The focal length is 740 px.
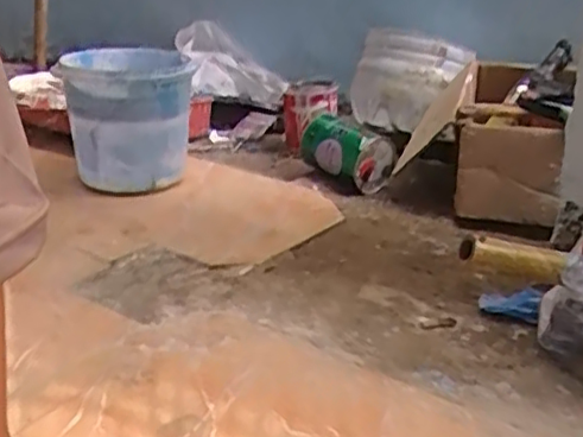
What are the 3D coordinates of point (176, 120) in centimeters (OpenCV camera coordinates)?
(-18.8, -16.0, 121.6)

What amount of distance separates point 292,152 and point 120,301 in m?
0.564

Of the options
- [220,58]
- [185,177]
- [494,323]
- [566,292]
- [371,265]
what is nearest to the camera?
[566,292]

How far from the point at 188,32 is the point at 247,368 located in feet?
4.138

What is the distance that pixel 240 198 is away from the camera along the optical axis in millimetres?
1166

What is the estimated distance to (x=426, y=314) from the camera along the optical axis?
0.862 meters

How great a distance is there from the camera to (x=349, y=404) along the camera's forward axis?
69.5 centimetres

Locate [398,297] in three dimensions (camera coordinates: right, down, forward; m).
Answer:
(0.130, 0.096, 0.893)

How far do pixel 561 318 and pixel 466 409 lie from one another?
13.4 cm

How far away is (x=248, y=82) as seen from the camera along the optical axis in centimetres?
174.9

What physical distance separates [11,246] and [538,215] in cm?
93.8

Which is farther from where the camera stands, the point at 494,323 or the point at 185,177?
the point at 185,177

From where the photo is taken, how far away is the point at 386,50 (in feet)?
4.686

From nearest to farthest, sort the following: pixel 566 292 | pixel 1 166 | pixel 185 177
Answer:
1. pixel 1 166
2. pixel 566 292
3. pixel 185 177

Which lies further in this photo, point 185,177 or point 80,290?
point 185,177

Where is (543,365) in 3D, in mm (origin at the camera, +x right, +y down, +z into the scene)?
(265, 155, 768)

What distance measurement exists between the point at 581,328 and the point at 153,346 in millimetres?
427

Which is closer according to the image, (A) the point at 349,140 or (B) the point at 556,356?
(B) the point at 556,356

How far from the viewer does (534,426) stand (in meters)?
0.669

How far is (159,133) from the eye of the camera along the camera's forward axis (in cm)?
119.0

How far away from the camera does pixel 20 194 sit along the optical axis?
300 mm

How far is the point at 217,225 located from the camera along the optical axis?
1.075m

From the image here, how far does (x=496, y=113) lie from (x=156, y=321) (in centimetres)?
63.5
